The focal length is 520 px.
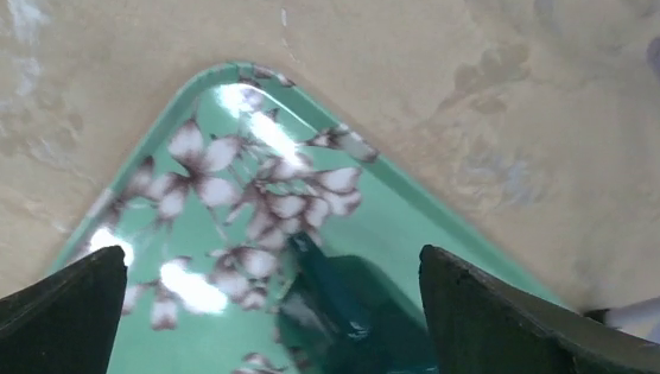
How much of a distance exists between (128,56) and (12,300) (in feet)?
0.684

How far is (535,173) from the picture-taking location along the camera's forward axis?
1.277ft

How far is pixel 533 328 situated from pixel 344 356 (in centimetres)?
19.6

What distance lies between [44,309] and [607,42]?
400mm

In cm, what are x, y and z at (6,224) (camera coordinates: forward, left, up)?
(27.0, 18.1, -2.1)

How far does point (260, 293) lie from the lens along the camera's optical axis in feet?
1.087

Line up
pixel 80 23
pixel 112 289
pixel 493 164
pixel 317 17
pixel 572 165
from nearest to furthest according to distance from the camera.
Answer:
pixel 112 289 → pixel 80 23 → pixel 317 17 → pixel 493 164 → pixel 572 165

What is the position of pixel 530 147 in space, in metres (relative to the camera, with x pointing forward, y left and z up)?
(0.382, -0.140, 0.028)

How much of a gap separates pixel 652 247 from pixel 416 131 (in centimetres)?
24.9

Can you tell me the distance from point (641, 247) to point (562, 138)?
13.4 cm

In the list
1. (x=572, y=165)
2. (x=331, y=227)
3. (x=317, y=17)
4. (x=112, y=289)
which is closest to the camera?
(x=112, y=289)

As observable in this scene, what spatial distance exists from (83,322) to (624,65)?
405mm

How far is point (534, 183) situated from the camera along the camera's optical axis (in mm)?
391

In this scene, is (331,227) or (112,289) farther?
(331,227)

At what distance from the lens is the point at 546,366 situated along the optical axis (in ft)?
0.266

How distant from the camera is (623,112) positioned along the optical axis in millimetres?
402

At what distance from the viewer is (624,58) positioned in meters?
0.390

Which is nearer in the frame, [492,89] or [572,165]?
[492,89]

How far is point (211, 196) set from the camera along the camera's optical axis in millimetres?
304

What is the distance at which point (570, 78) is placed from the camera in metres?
0.378

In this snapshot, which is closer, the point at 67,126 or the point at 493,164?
the point at 67,126

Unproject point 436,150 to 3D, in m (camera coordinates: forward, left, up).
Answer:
(0.355, -0.070, 0.025)

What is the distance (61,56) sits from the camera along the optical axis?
0.852 feet
